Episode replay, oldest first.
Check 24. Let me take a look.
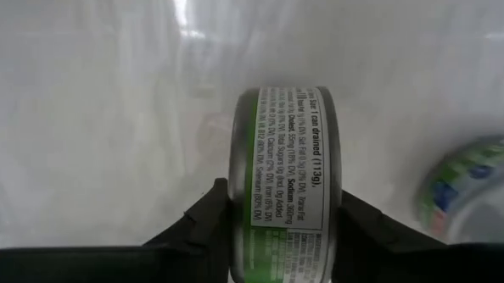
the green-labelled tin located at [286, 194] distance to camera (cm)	7.7
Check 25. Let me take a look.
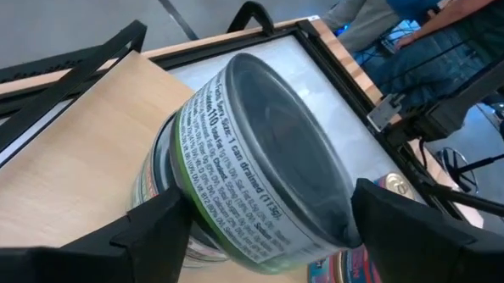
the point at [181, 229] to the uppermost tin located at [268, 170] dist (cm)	3.4
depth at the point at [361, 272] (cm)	20.0
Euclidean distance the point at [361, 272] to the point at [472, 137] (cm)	353.4
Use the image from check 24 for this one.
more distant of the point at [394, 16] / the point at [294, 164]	point at [394, 16]
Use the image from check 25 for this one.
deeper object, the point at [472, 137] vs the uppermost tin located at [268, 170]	point at [472, 137]
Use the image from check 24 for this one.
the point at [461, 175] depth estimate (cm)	15.2
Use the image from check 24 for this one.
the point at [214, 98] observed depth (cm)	15.8
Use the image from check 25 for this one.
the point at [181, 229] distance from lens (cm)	8.8
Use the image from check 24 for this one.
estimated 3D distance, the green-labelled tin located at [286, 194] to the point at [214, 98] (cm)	9.5
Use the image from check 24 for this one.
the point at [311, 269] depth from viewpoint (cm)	7.9
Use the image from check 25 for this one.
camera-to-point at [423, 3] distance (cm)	126.2
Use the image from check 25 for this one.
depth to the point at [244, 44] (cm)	57.8
